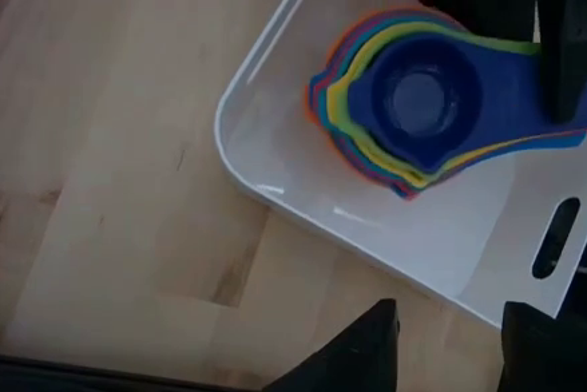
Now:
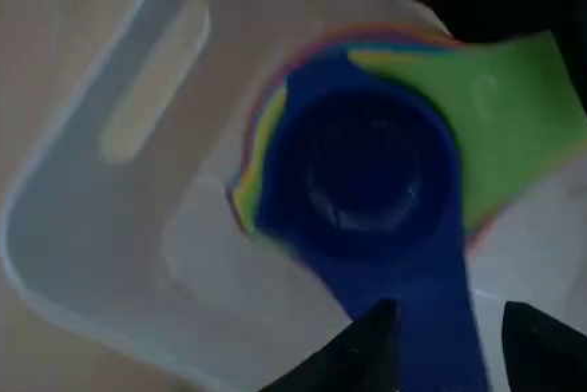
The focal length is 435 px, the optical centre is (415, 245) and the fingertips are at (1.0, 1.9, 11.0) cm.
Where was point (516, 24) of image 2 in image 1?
[507, 31]
